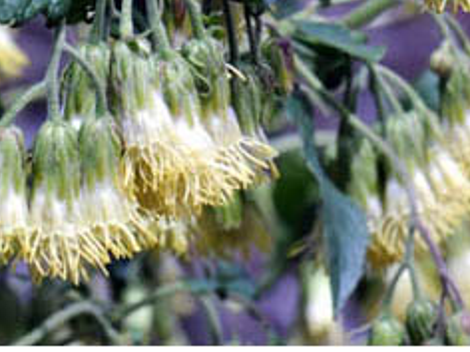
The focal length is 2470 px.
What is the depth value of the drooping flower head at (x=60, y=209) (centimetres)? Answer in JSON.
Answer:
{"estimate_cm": 27.4}
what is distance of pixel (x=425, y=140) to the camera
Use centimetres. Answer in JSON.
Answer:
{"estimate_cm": 33.9}
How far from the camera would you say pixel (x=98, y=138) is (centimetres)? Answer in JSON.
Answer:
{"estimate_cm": 27.2}
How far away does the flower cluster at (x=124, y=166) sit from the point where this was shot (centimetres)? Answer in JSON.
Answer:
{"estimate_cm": 27.3}
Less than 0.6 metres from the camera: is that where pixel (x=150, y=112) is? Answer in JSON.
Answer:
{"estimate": true}
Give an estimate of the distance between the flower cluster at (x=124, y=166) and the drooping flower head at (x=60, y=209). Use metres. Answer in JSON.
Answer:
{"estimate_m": 0.009}
